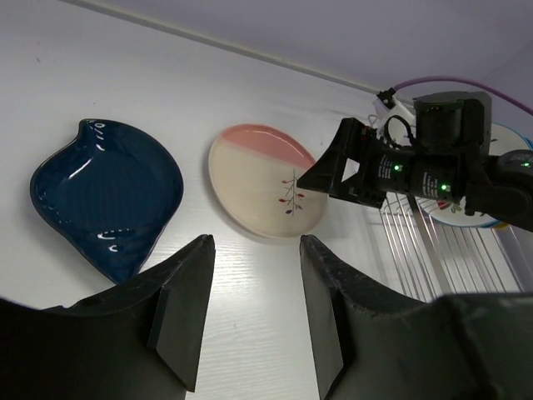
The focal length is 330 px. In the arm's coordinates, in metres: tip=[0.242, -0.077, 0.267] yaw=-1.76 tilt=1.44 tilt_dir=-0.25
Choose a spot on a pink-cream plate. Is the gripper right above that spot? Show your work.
Pink-cream plate: pixel (258, 162)
Spot straight below the gripper: (161, 331)
Offset right in the picture ~ 0.105 m
Offset up in the picture ~ 0.255 m
Picture right, in the arm's axes = (cos(yaw), sin(yaw)) = (cos(-1.76), sin(-1.76)) = (-0.188, -0.982)
Picture up, in the arm's axes = (-sin(yaw), cos(yaw)) = (0.982, -0.188)
Move = offset right * picture right + offset up * picture up = 0.105 * (-0.188, -0.982) + 0.255 * (0.982, -0.188) = (0.231, -0.151) m
Goal = tip + move = (0.242, -0.077) + (0.231, -0.151) = (0.473, -0.228) m
Length of the move = sqrt(0.231**2 + (-0.151)**2) = 0.276 m
Lined up (within 0.02 m)? 0.276 >= 0.02, so no
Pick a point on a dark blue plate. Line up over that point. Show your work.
Dark blue plate: pixel (108, 191)
Spot straight below the gripper: (161, 331)
Offset right in the picture ~ -0.088 m
Offset up in the picture ~ 0.145 m
Picture right, in the arm's axes = (cos(yaw), sin(yaw)) = (cos(-1.76), sin(-1.76)) = (-0.188, -0.982)
Picture up, in the arm's axes = (-sin(yaw), cos(yaw)) = (0.982, -0.188)
Move = offset right * picture right + offset up * picture up = -0.088 * (-0.188, -0.982) + 0.145 * (0.982, -0.188) = (0.159, 0.059) m
Goal = tip + move = (0.242, -0.077) + (0.159, 0.059) = (0.401, -0.018) m
Length of the move = sqrt(0.159**2 + 0.059**2) = 0.170 m
Already lined up (within 0.02 m)? 0.170 >= 0.02, so no
